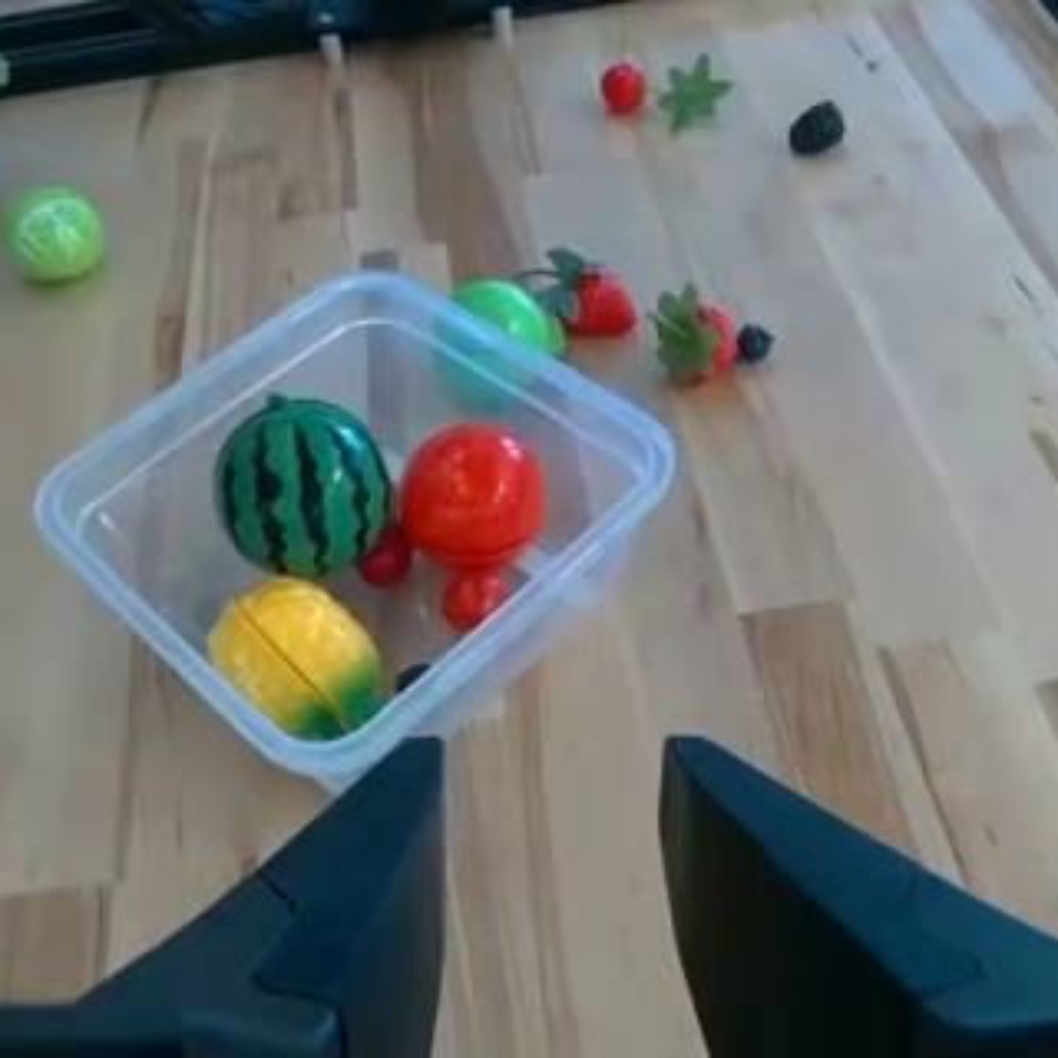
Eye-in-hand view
Q: I'm about to grab the dark-striped green fruit. How wide is it? Give it in millimeters.
A: I'd say 62 millimeters.
